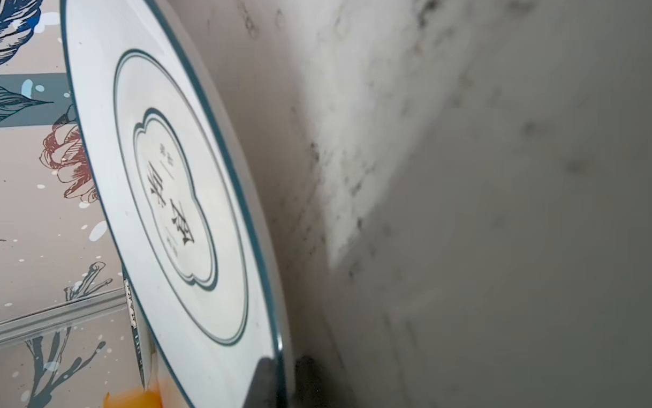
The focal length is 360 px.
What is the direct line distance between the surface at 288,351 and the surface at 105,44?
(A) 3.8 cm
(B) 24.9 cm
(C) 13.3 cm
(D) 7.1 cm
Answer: (C)
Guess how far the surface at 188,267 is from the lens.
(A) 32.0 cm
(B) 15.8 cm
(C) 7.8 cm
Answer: (B)
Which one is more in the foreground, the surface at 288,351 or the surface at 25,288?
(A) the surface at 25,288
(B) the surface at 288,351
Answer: (B)
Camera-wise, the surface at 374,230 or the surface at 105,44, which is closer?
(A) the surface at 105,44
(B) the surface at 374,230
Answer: (B)
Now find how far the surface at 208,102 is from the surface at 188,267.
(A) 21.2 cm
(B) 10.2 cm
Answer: (B)
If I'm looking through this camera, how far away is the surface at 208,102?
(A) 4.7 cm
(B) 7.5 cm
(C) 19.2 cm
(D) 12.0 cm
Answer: (B)
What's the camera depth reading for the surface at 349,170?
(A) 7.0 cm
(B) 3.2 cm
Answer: (A)
